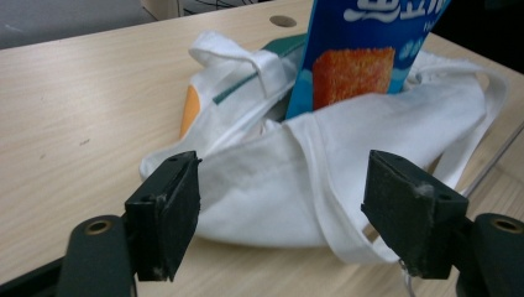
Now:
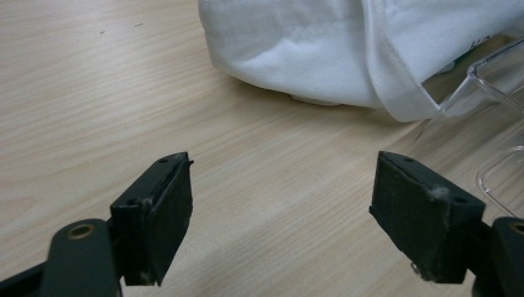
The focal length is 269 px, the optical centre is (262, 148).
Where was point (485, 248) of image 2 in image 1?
on the gripper
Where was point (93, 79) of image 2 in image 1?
[27, 228]
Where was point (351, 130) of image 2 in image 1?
[307, 265]
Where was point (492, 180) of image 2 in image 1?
out of view
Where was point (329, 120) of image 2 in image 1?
[284, 254]
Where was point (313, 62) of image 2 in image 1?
[262, 210]
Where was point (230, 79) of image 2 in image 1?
hidden
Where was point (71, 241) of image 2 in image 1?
on the gripper
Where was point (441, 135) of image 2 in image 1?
hidden
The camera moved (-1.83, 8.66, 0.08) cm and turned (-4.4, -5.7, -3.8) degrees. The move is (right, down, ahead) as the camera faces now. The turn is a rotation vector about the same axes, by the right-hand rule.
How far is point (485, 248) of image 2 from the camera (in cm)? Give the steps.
Same point in image 1: it moves with the camera, so can't triangulate
Estimated depth ≈ 6.0 cm
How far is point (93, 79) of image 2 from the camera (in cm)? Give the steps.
Same point in image 1: (27, 228)
Lens distortion: small
With the camera's turn undone = (27, 228) rotated by (4.4, 5.7, 3.8) degrees = (70, 187)
Shift in y = 187 - 79 = 108 px
Pixels from centre = 187 - 148 = 39 px
Depth = (focal length × move down - pixels from centre × move ahead) / shift = (269 × 8.66 - 39 × 0.08) / 108 = (2329.54 - 3.12) / 108 = 2326.42 / 108 = 21.5 cm
